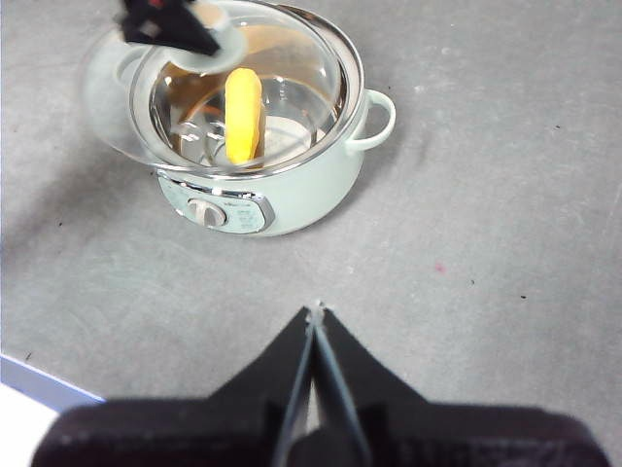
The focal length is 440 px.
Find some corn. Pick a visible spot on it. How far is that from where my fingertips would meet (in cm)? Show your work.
Where the fingertips would meet: at (322, 337), depth ≈ 12.3 cm
Corn: at (244, 114), depth ≈ 47.3 cm
Ahead = object depth − fingertip depth = 47.3 − 12.3 = 35.0 cm
Right of the fingertips ≈ -8.1 cm
Down from the fingertips ≈ -15.7 cm
Total distance = √(ahead² + right² + down²) = √(35.0² + (-8.1)² + (-15.7)²) = 39.2 cm
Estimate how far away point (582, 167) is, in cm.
53.2
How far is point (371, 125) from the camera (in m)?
0.58
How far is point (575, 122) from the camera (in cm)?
56.2
